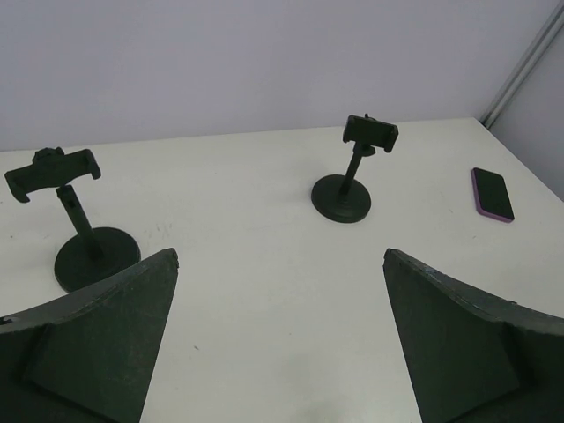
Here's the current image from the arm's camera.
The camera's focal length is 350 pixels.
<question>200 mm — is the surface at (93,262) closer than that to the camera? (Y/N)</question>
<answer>N</answer>
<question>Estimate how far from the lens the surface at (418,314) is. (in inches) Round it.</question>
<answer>4 in</answer>
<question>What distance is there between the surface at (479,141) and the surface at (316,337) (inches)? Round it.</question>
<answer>27 in</answer>
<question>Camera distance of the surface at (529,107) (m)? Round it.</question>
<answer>0.83 m</answer>
